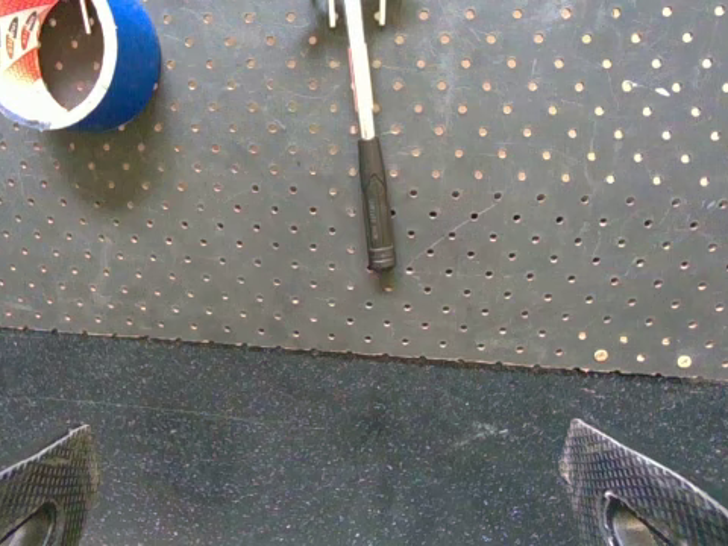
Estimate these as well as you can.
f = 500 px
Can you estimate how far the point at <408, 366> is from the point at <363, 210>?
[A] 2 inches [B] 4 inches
[B] 4 inches
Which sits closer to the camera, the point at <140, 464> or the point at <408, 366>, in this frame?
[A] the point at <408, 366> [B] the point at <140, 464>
[B] the point at <140, 464>
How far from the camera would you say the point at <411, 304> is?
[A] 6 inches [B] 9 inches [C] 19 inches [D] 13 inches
[D] 13 inches
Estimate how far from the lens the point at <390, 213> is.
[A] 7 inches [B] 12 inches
[B] 12 inches
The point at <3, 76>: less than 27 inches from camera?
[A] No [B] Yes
[B] Yes
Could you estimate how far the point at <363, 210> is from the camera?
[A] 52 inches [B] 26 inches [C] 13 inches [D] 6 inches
[C] 13 inches
